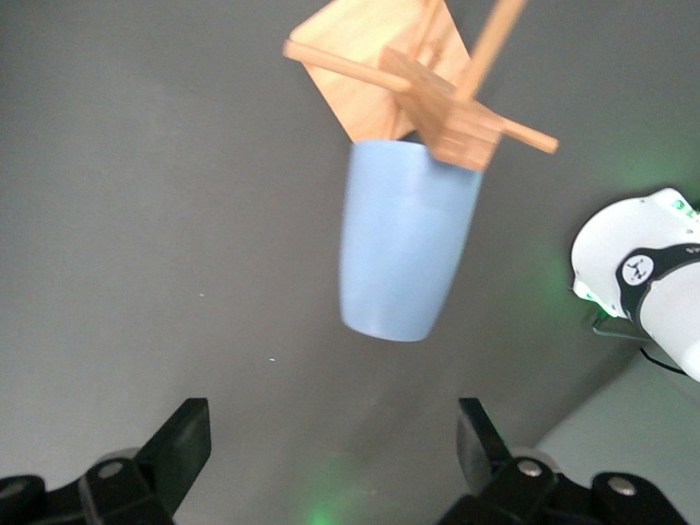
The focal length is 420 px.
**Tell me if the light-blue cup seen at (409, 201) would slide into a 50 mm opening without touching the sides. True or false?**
false

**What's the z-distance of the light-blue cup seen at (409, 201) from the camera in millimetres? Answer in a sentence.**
It's about 220 mm away.

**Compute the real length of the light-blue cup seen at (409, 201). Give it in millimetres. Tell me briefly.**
Looks like 110 mm.

